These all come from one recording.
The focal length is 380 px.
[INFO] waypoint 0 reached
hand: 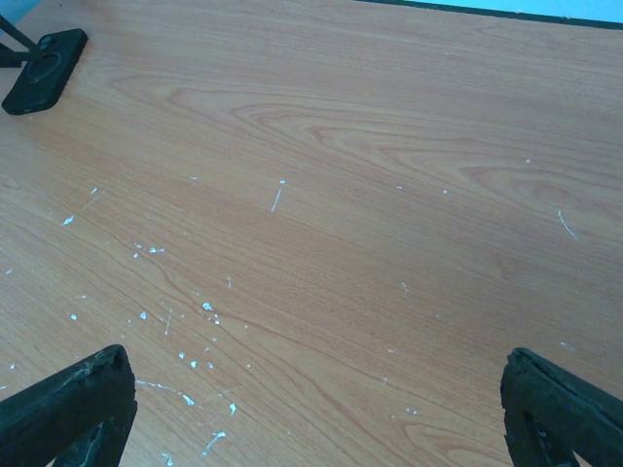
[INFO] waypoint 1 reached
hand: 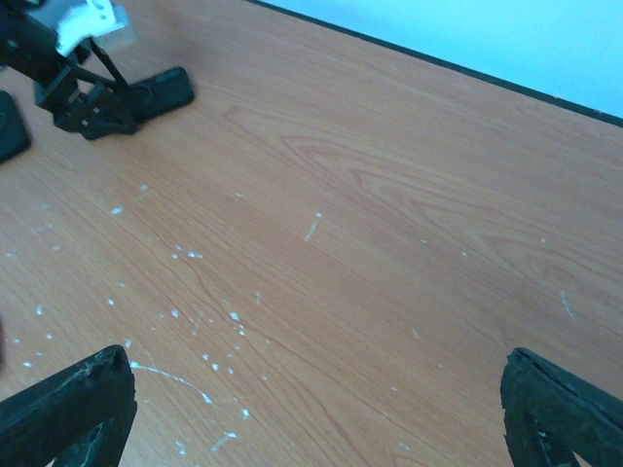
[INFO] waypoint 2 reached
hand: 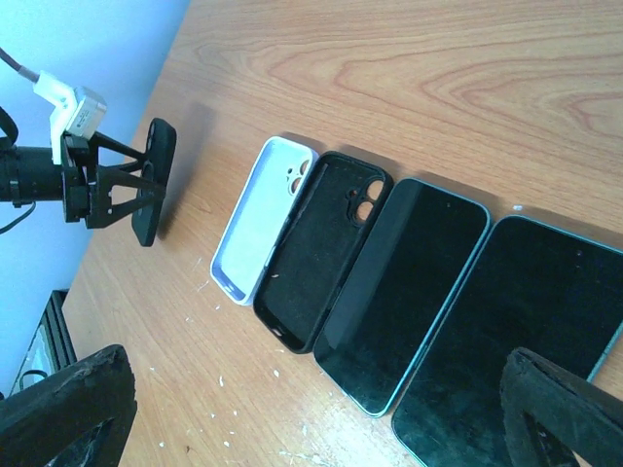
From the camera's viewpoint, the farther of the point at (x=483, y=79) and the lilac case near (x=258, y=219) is the lilac case near (x=258, y=219).
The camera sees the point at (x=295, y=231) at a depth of 32.0 centimeters.
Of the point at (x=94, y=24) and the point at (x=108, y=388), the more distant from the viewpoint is the point at (x=94, y=24).
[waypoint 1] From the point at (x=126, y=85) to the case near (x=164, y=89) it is 5.3 centimeters.
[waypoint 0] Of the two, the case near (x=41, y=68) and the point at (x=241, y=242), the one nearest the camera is the point at (x=241, y=242).
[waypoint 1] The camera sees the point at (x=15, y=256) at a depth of 39.9 centimeters.
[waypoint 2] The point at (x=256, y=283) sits 32.7 centimeters from the camera.
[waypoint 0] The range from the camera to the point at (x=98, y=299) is 32.5 centimeters.
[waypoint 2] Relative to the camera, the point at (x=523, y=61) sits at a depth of 23.0 centimeters.
